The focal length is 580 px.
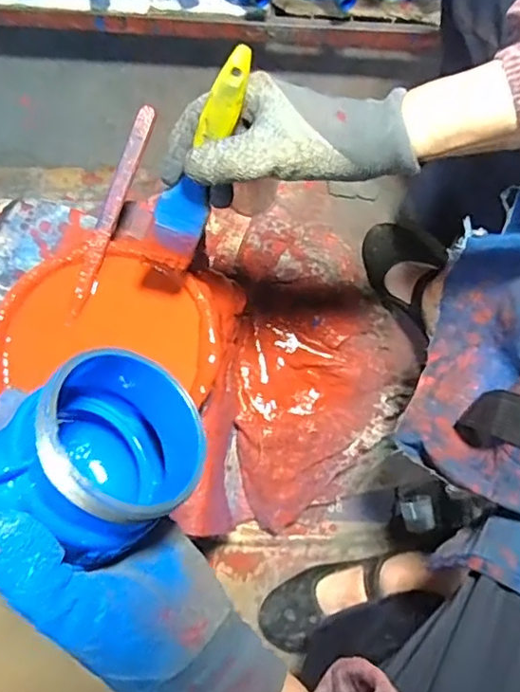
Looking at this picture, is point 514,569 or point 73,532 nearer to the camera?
point 73,532

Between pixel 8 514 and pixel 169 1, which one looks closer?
pixel 8 514

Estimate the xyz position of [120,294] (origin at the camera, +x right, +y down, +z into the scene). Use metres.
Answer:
(-0.116, -0.044, 0.472)

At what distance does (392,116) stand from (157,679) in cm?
30.9

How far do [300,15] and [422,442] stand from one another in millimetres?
552

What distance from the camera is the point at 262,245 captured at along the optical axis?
2.366ft

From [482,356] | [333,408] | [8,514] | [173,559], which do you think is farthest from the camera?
[333,408]

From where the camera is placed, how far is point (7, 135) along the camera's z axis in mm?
757

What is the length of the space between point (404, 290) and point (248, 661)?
47.0 cm

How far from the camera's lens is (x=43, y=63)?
0.771 metres

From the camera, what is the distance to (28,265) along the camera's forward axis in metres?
0.499

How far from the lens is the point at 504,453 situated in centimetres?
38.5

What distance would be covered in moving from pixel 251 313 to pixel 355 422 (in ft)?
0.592

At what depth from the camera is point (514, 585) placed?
341mm

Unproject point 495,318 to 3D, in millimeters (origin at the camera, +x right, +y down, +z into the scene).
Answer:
(181, -22, 445)

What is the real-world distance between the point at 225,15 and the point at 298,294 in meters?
0.360

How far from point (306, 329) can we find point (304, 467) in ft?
0.523

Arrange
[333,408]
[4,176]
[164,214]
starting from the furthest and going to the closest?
[4,176] → [333,408] → [164,214]

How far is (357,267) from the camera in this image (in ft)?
2.390

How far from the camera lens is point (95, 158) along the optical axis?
75.3 centimetres

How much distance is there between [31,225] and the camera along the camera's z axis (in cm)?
49.6

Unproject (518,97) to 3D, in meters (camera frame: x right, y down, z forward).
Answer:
(0.144, -0.139, 0.312)

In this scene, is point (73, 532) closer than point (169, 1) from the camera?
Yes
